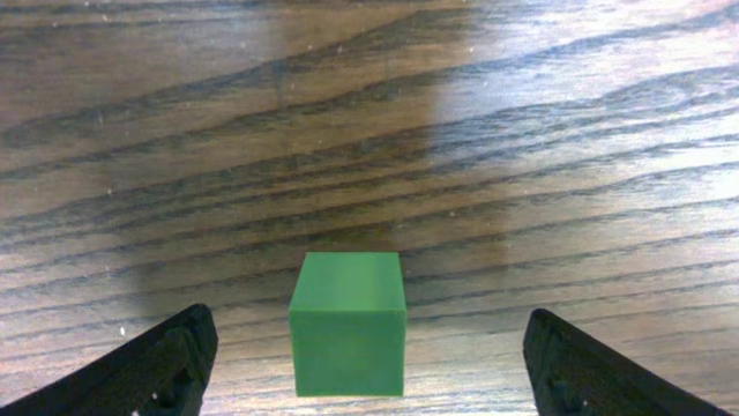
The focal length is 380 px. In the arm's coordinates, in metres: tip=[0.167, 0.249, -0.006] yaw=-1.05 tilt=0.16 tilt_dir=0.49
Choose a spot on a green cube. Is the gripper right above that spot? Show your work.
Green cube: pixel (348, 324)
Spot straight below the gripper: (368, 328)
Error right in the picture: about -0.004 m
Error up in the picture: about 0.013 m
Picture right, in the arm's axes = (cos(yaw), sin(yaw)) = (cos(-1.05), sin(-1.05)) = (0.498, -0.867)
Picture up, in the arm's axes = (-sin(yaw), cos(yaw)) = (0.867, 0.498)
Move = error right * picture right + error up * picture up = -0.004 * (0.498, -0.867) + 0.013 * (0.867, 0.498) = (0.009, 0.010) m
New position = tip + move = (0.167, 0.249) + (0.009, 0.010) = (0.176, 0.259) m
Distance to move = sqrt(0.009^2 + 0.010^2) = 0.013 m
Lined up (within 0.02 m)? 0.013 < 0.02, so yes
